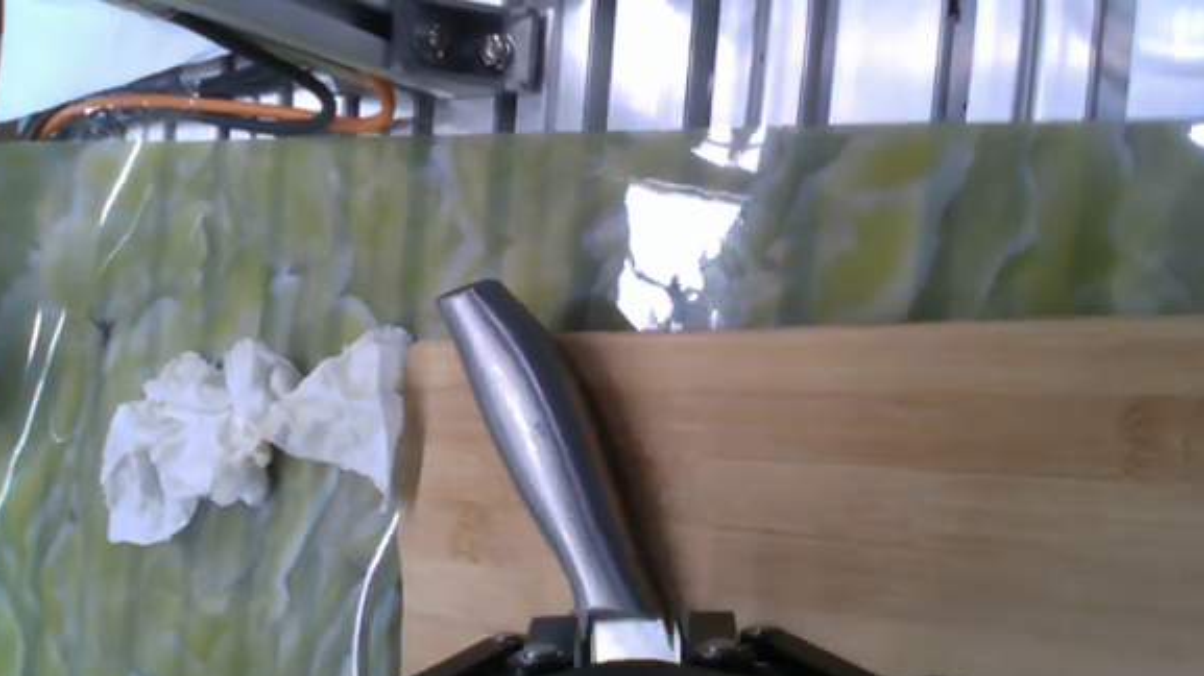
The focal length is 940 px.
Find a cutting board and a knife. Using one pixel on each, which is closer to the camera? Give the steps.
Cutting board: pixel (912, 501), depth ≈ 25.0 cm
Knife: pixel (541, 460), depth ≈ 28.1 cm
Comparison: 25.0 < 28.1
Answer: cutting board
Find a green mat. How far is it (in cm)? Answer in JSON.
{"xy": [182, 251], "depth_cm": 43.4}
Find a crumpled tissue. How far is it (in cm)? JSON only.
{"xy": [234, 435], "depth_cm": 39.2}
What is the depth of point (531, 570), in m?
0.31
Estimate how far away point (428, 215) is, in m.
0.36
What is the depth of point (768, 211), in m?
0.29
